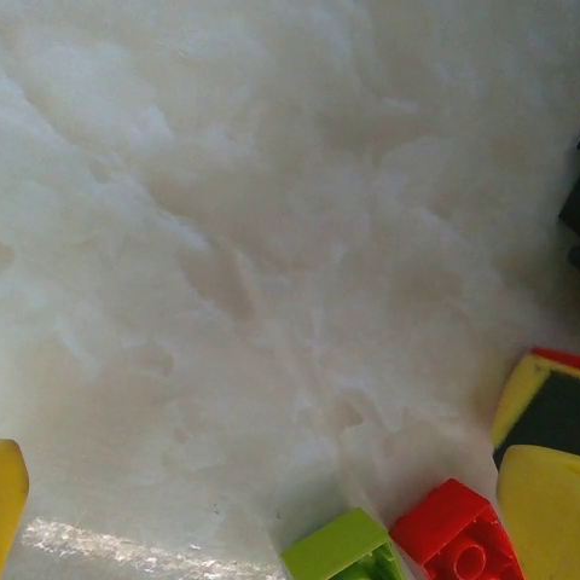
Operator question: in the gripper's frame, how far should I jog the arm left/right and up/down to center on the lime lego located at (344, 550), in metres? 0.026 to the right / 0.063 down
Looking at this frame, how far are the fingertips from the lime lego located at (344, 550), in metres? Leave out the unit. 0.074
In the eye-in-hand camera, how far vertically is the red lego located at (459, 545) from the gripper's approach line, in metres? 0.072 down
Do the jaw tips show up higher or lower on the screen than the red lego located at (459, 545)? higher
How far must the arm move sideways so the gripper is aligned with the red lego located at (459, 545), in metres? 0.066 to the right
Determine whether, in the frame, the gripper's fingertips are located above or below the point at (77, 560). above
